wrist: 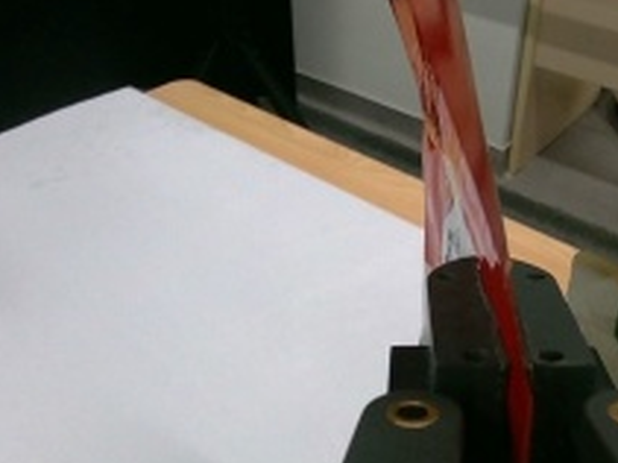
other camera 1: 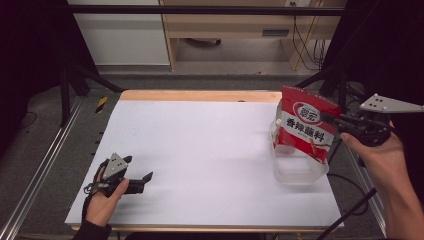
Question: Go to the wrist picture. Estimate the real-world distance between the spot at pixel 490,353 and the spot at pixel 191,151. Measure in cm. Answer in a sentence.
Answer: The spot at pixel 191,151 lies at a distance from the spot at pixel 490,353 of about 64.8 centimetres.

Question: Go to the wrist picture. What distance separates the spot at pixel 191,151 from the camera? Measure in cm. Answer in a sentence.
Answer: The spot at pixel 191,151 sits 70.3 centimetres from the camera.

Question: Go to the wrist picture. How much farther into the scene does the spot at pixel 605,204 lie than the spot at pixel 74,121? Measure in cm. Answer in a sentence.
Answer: The front-to-back separation from the spot at pixel 74,121 back to the spot at pixel 605,204 is 81.2 centimetres.

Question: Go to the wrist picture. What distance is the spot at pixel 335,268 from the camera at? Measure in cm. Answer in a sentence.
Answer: The camera is separated from the spot at pixel 335,268 by 53.7 centimetres.

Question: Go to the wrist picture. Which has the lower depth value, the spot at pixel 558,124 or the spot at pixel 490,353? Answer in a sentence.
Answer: Of the spot at pixel 490,353 and the spot at pixel 558,124, the one nearer the lens is the spot at pixel 490,353.

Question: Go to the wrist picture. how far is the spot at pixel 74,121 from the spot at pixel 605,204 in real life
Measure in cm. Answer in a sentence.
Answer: As the crow flies, the spot at pixel 605,204 to the spot at pixel 74,121 is 131.4 centimetres.

